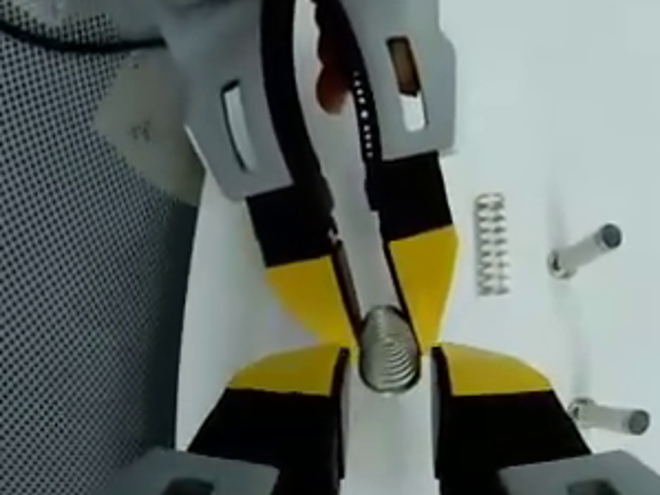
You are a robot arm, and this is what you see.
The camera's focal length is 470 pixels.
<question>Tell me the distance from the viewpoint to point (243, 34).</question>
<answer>120 mm.</answer>
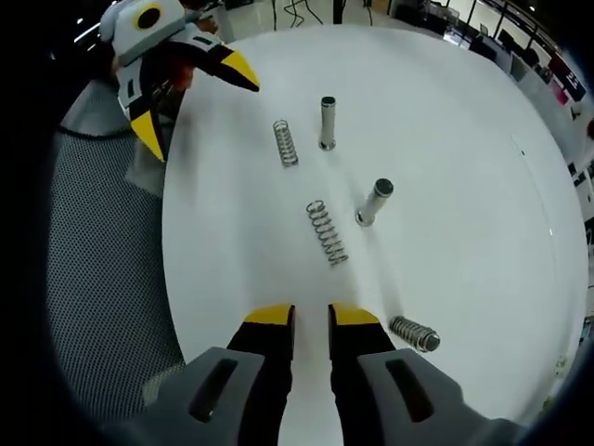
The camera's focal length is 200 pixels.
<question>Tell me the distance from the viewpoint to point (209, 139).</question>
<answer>206 mm.</answer>
